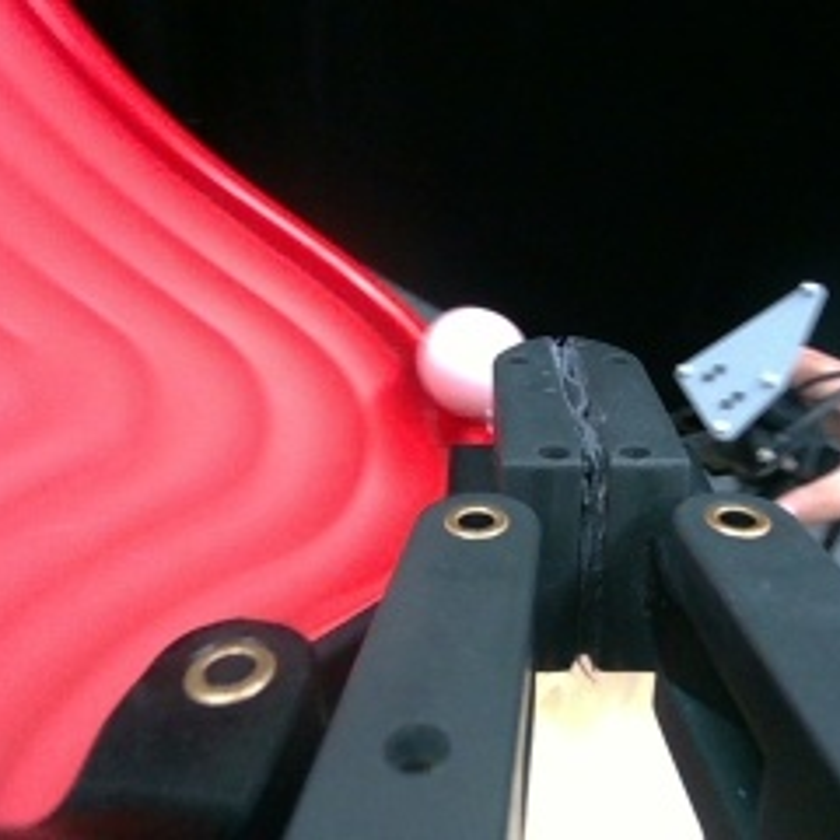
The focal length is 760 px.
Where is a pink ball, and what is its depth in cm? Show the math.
Position in the image: (470, 358)
Edges: (445, 407), (483, 310)
Size in the image = sqrt((483 - 445)^2 + (407 - 310)^2) = 104 px
Physical size: about 3.0 cm
Distance = focal length * physical size / size in the image = 760 * 3.0 / 104 = 21.9 cm
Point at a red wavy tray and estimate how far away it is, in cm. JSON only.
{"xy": [22, 439], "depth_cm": 16.8}
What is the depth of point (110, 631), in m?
0.16
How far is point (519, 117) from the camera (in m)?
0.78
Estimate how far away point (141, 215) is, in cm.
21.0
